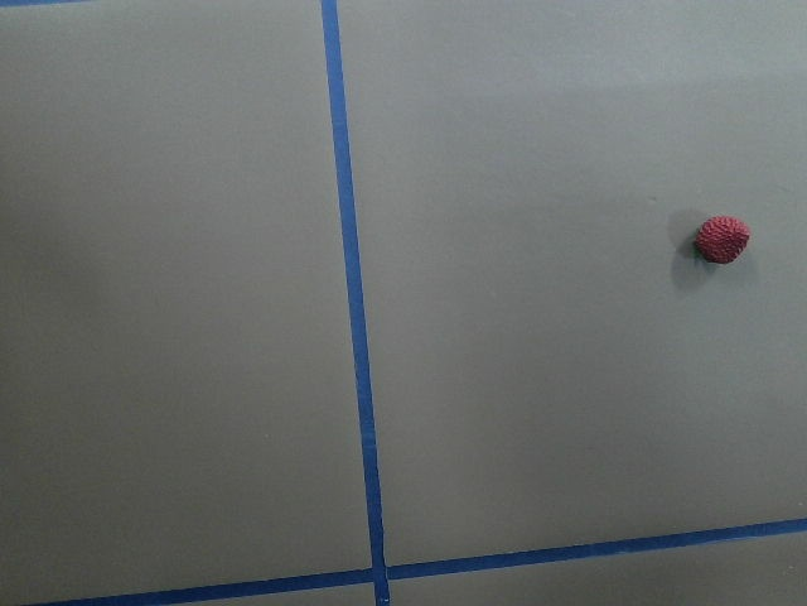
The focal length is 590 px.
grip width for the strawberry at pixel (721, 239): 3.1 cm
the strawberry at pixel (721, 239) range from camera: 37.3 cm
